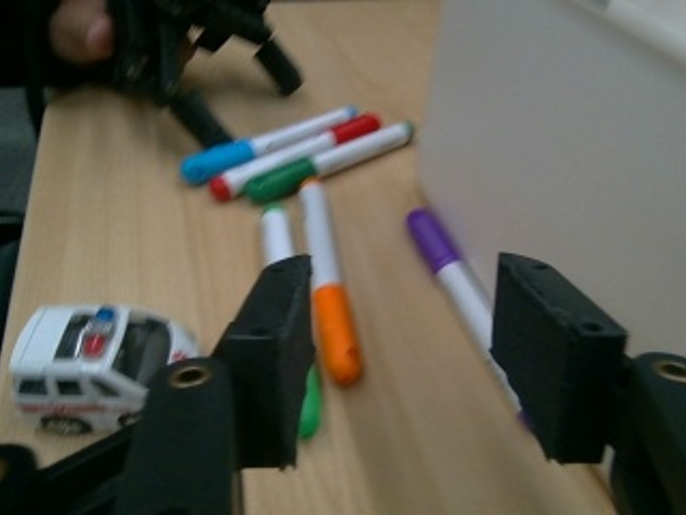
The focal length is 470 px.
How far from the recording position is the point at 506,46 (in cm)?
17.2

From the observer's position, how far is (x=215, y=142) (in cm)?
30.0

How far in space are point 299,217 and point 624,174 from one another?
18.3cm

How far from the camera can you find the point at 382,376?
21.0 centimetres

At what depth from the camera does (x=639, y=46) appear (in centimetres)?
11.7

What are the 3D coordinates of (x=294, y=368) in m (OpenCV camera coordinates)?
(-0.008, 0.019, 0.082)

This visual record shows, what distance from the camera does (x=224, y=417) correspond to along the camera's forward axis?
60mm

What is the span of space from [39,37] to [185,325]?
24.1cm

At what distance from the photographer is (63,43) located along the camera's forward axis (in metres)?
0.319

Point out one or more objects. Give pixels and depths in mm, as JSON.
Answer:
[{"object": "white bin", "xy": [642, 183], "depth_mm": 127}, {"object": "purple marker", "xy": [455, 275], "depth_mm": 235}]

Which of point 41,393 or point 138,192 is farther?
point 138,192

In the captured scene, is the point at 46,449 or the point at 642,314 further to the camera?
the point at 46,449

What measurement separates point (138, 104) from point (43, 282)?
173 millimetres

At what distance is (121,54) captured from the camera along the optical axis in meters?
0.282

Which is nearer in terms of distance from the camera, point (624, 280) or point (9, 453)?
point (9, 453)

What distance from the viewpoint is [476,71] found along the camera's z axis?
19.7cm

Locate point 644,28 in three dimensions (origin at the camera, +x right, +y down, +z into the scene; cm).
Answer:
(7.9, -6.0, 11.8)

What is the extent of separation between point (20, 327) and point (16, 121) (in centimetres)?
148.7
